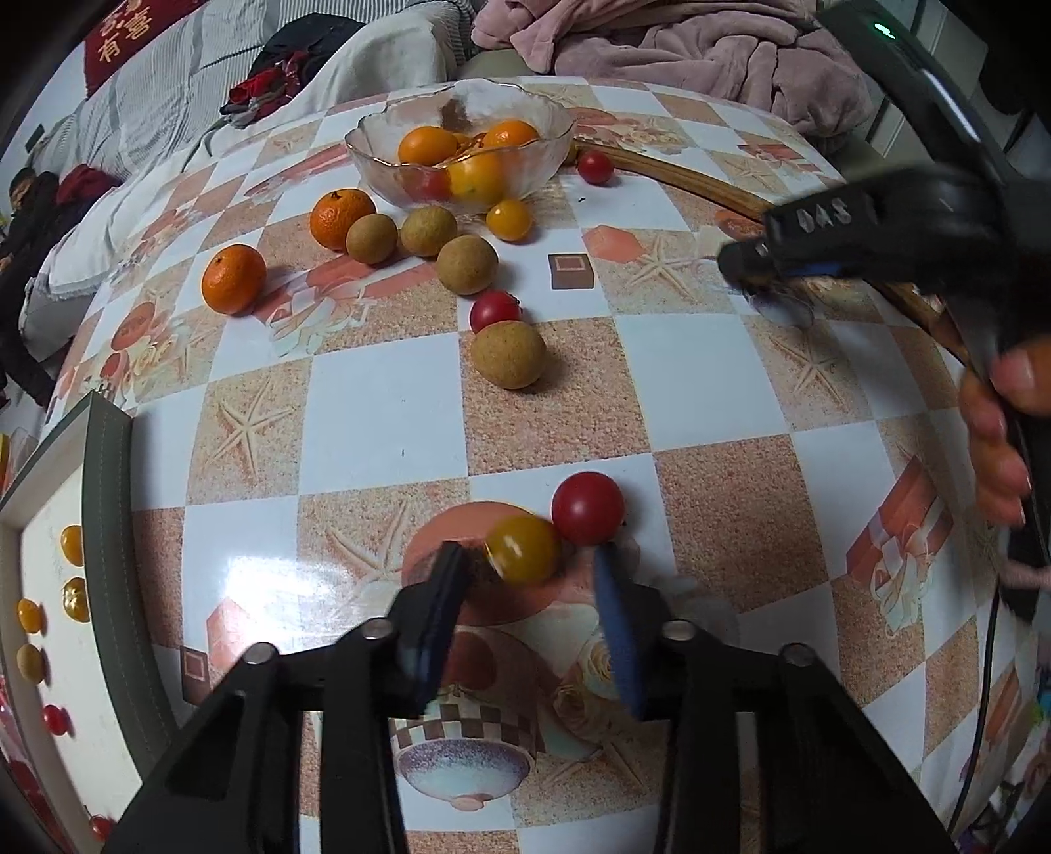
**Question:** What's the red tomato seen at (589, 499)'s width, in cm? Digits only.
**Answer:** 2.2

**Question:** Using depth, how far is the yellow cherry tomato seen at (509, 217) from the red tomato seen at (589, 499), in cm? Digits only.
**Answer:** 13.9

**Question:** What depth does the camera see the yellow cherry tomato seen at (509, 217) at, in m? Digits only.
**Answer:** 0.170

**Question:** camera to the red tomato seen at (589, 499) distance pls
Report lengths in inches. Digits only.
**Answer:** 4.5

